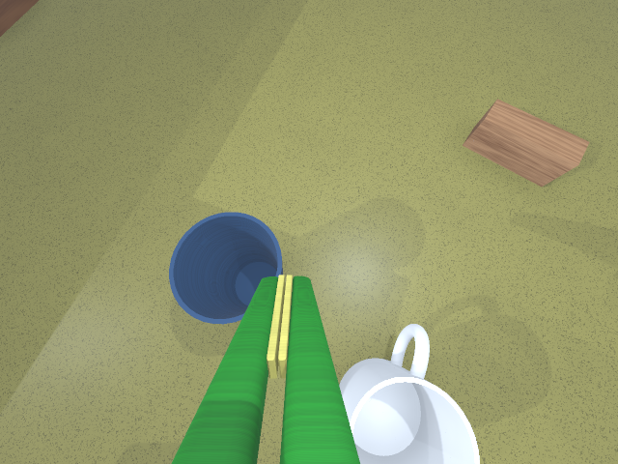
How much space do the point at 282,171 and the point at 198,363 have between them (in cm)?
22.9

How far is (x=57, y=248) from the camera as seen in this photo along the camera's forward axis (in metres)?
0.298

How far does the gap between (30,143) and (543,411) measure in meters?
0.658

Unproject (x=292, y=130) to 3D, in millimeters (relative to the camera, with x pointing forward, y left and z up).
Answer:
(344, 22, 135)

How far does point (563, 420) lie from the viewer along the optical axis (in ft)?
0.772

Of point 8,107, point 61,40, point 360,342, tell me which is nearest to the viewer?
point 360,342

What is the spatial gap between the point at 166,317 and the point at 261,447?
0.502 feet

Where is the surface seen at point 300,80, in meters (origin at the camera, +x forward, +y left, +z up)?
(0.371, 0.012, 0.215)

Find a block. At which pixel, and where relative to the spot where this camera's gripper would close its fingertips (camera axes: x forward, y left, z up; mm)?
[525,144], offset (171, -244, 116)

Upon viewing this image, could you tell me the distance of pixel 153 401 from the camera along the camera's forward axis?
247mm

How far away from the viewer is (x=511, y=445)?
0.756 ft

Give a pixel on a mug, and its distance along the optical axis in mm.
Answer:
(405, 411), 237 mm

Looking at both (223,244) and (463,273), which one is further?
(463,273)

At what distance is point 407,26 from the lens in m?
0.401

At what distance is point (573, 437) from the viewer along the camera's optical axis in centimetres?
23.1

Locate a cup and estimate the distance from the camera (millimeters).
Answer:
(223, 266), 246 millimeters

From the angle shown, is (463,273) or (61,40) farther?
(61,40)

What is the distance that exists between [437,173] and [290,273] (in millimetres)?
216

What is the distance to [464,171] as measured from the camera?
318mm

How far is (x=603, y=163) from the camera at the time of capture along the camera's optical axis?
1.041 ft
